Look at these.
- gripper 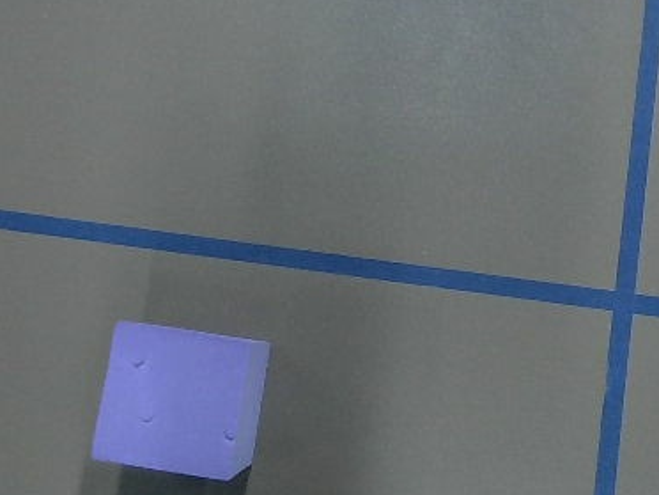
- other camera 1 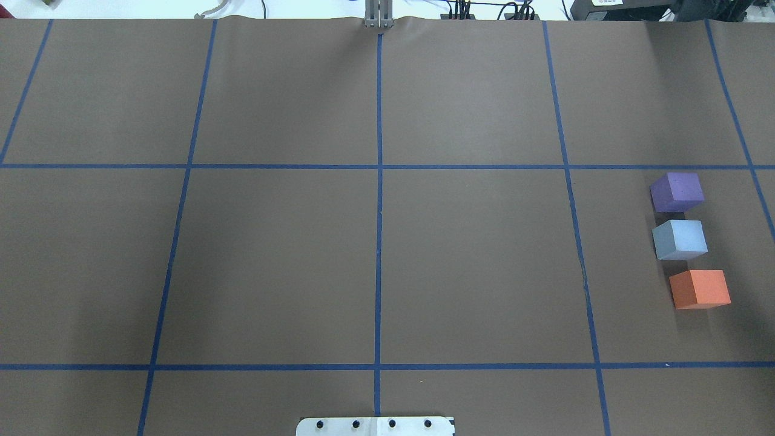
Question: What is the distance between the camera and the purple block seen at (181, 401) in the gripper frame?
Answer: Approximately 357 mm.

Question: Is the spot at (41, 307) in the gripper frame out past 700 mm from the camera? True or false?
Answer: false

